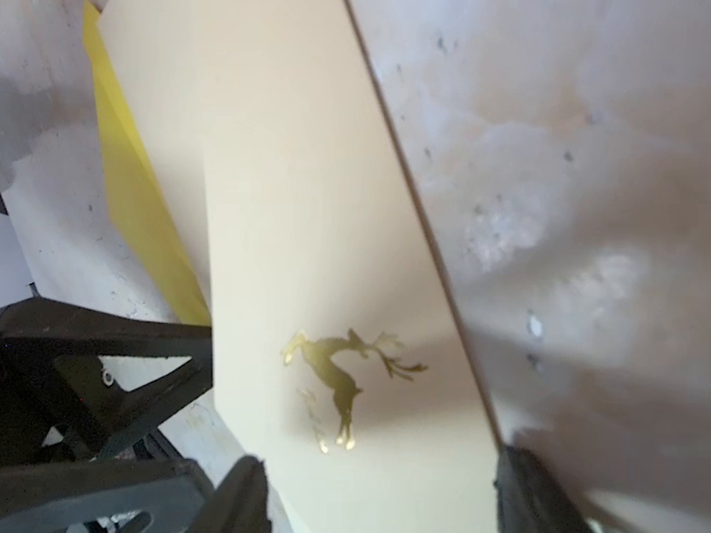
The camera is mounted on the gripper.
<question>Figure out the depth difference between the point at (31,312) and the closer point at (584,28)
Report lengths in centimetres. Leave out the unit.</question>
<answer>13.2</answer>
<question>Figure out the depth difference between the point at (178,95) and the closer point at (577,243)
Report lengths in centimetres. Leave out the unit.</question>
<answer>7.7</answer>
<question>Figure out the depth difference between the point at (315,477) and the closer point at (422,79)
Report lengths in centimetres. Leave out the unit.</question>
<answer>9.3</answer>
